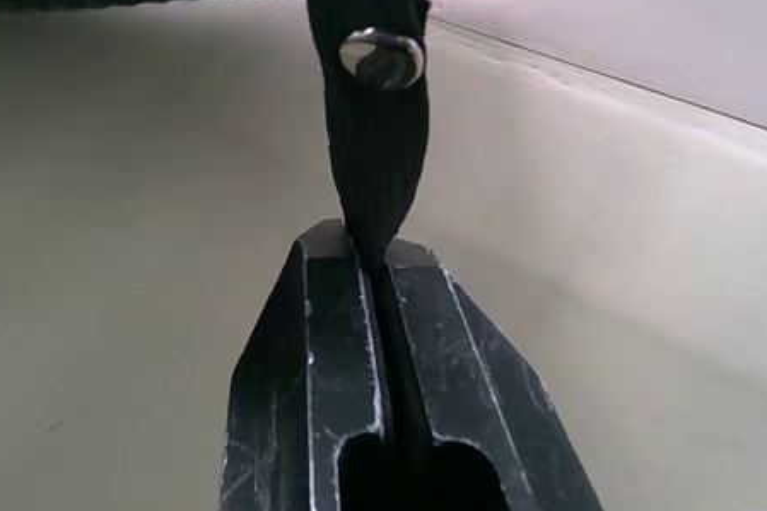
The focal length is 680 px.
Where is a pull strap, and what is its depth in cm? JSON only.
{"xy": [368, 2], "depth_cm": 7.6}
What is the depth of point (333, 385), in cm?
6.2
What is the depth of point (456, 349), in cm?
6.7
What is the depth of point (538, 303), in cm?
11.8
